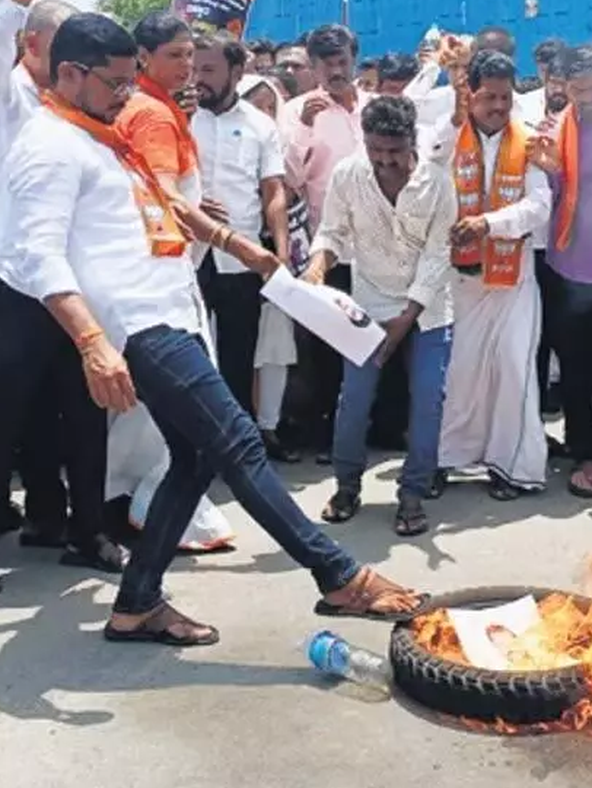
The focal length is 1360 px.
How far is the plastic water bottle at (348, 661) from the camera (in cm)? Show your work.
Edge pixels: (305, 644), (391, 686)
Real size: about 30.2 cm
Apparent size = sqrt((391 - 305)^2 + (686 - 644)^2) = 96 px
Depth = focal length * real size / apparent size = 1360 * 30.2 / 96 = 427.8 cm
